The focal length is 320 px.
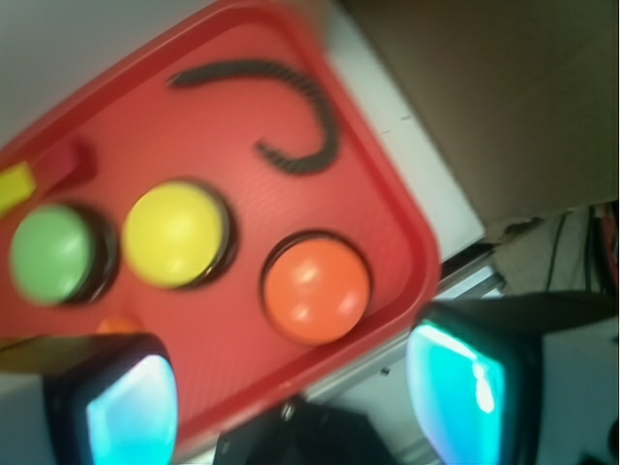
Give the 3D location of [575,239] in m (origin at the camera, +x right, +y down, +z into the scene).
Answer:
(0.232, 0.002, 0.245)

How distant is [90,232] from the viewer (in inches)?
9.69

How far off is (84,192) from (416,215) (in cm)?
27.3

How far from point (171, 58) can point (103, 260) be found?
17.8 cm

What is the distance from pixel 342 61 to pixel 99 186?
0.232 m

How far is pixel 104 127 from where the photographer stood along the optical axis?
10.49 inches

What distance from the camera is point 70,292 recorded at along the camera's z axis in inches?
9.32

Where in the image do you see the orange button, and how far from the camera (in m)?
[316,287], 0.221 m

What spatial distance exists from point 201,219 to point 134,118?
0.118 m

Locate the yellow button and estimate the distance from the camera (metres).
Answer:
[174,234], 0.227 metres

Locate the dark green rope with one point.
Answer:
[327,120]

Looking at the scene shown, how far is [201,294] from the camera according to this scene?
26.0 cm

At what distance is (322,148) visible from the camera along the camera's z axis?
0.254 metres

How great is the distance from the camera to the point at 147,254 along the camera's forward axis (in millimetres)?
228

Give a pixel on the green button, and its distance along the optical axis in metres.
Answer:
(52, 255), 0.235 metres

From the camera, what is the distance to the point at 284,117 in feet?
0.853

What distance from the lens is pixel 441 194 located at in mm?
262

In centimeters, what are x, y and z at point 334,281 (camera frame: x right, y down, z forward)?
(2.8, 3.1, 22.1)
